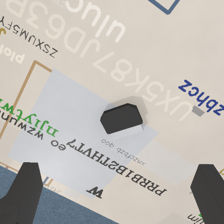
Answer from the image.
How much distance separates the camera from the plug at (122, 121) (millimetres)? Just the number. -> 216
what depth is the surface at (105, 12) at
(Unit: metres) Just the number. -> 0.17
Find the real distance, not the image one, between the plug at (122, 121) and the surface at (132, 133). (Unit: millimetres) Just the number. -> 19
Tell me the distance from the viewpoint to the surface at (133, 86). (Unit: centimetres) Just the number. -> 20
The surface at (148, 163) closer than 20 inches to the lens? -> yes
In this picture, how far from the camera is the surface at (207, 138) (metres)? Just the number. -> 0.23
